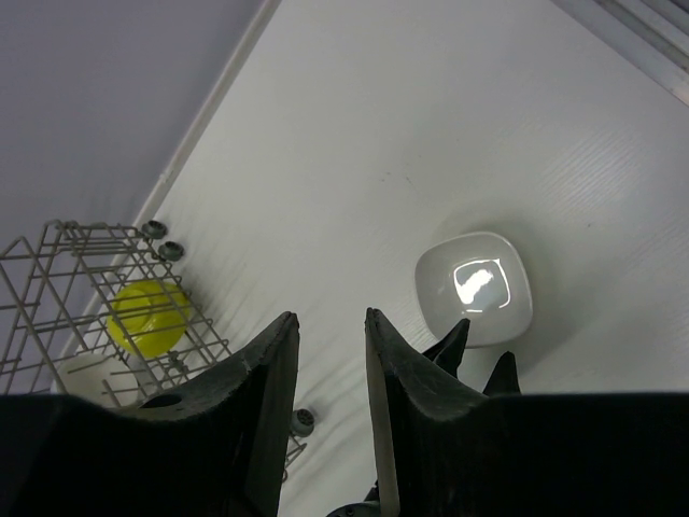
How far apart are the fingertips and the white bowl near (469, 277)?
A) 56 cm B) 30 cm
B) 30 cm
